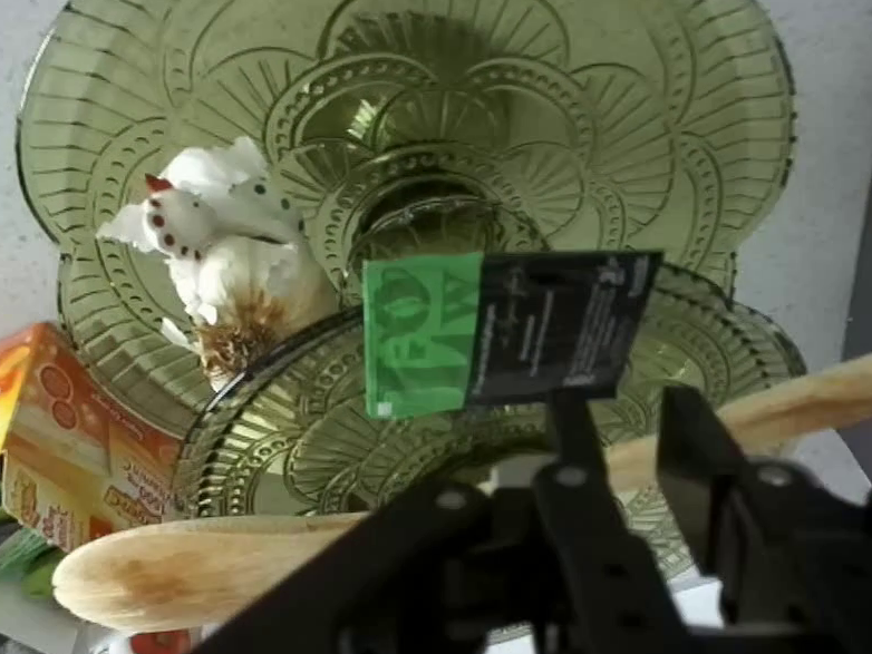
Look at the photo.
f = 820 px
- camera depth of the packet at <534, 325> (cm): 22.2
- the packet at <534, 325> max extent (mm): 77
